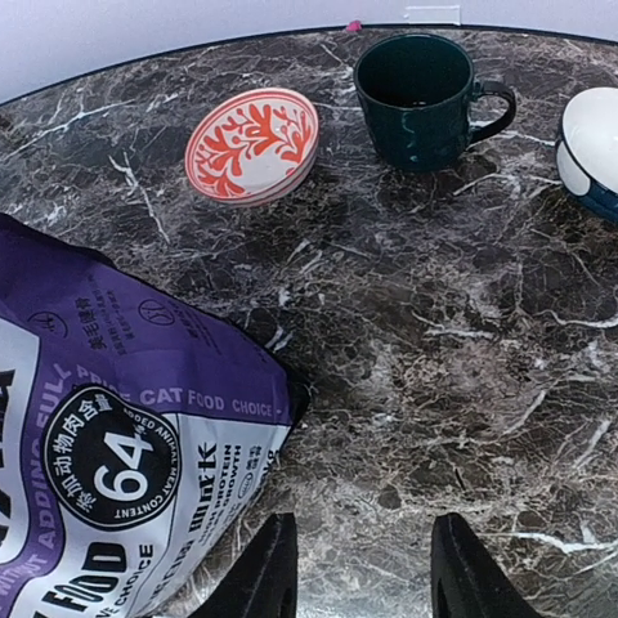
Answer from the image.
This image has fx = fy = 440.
How should I move — left/right, up/down — so the gripper aims at the red patterned bowl located at 250,153 (cm)?
left: 10.2 centimeters / up: 5.4 centimeters
L/R offset to the bag located at 126,419 from the tips (cm)?
left: 8.9 centimeters
Estimate how much forward motion is left before the fingertips draw even with the red patterned bowl located at 250,153. Use cm.
approximately 33.2 centimeters
Would the gripper still be short of the bag located at 126,419 after advancing 10 centimeters in the direction it points? Yes or no?
no
